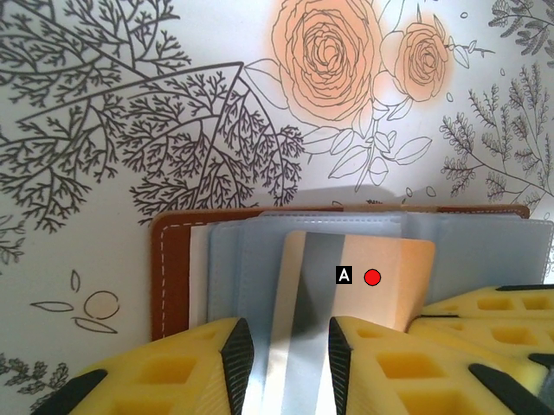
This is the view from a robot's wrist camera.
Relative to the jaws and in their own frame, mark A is three centimetres to the right, one centimetre up and one centimetre forward.
